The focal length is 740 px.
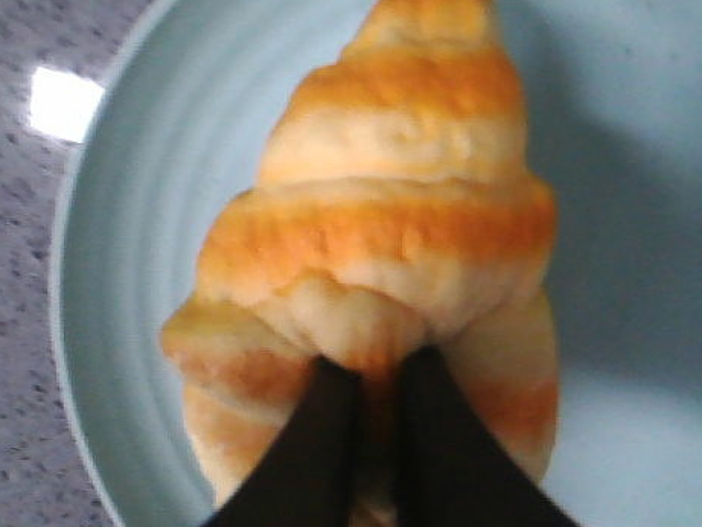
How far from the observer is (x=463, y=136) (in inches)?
4.32

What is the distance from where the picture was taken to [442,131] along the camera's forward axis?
4.30 inches

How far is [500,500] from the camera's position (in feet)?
0.250

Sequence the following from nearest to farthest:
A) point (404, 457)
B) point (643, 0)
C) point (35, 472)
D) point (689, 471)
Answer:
point (404, 457)
point (643, 0)
point (689, 471)
point (35, 472)

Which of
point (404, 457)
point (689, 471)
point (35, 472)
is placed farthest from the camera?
point (35, 472)

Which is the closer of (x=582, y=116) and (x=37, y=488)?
(x=582, y=116)

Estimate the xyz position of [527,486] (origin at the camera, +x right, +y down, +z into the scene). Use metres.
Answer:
(0.018, 0.023, 0.079)

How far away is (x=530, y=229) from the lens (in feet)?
0.373

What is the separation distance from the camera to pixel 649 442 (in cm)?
18.0

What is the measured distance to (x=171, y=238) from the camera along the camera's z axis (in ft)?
0.603

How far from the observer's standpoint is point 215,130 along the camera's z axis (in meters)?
0.175

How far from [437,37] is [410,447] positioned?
6.3 cm

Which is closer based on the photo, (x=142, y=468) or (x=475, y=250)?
(x=475, y=250)

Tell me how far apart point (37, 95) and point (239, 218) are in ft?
0.320

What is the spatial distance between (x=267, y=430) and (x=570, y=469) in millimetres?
100

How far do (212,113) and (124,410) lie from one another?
0.246 feet

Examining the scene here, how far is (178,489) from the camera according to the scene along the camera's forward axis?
193 millimetres

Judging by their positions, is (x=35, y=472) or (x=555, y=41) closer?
(x=555, y=41)

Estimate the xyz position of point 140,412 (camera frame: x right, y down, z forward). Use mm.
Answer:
(-51, 36, 189)

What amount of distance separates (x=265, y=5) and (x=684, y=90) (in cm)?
9.2

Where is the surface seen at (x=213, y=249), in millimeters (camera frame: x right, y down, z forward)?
(-22, -2, 120)

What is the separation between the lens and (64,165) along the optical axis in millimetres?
191

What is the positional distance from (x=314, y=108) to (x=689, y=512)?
0.139 metres
